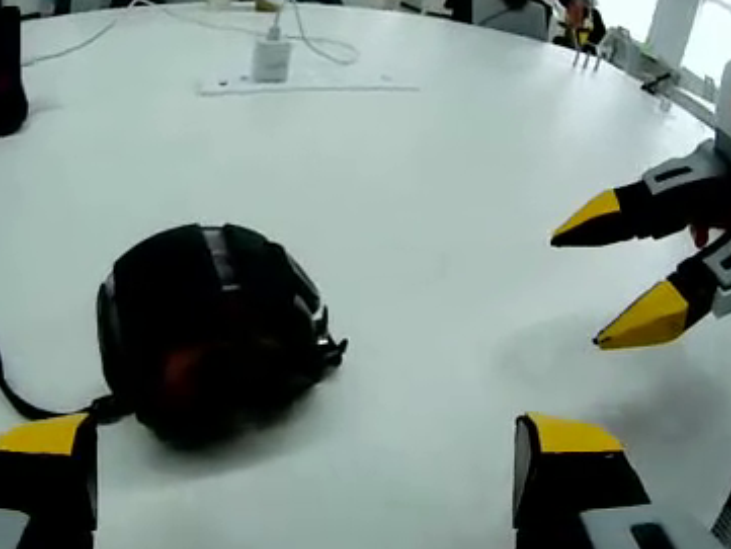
Q1. depth of the surface at (17, 404)
(Unit: mm)
A1. Around 146 mm.

Q2. What distance is the surface at (108, 86) from the camera at? (Unit: mm)
A2. I'd say 410 mm.

Q3. Could you tell me how far apart the surface at (88, 302) and the surface at (108, 86) really are? (Unit: mm)
A3. Roughly 348 mm in a straight line.

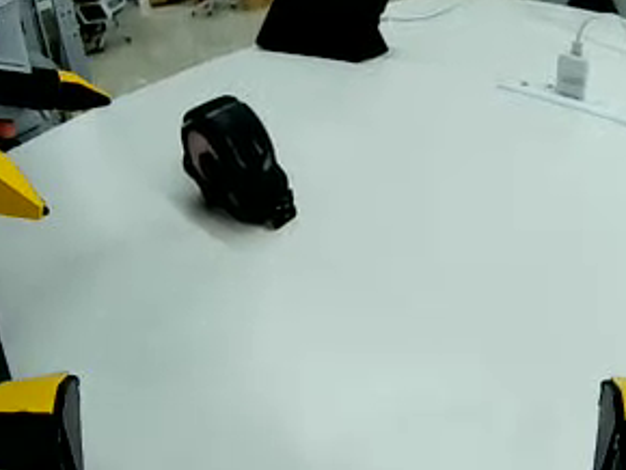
Q4. depth of the surface at (171, 240)
(Unit: mm)
A4. Around 348 mm.

Q5. What distance is the surface at (145, 195) from the camera at? (Unit: mm)
A5. I'd say 406 mm.

Q6. Could you tell me how far apart the surface at (324, 292) and the surface at (409, 423) really are? (Unit: mm)
A6. Roughly 105 mm in a straight line.

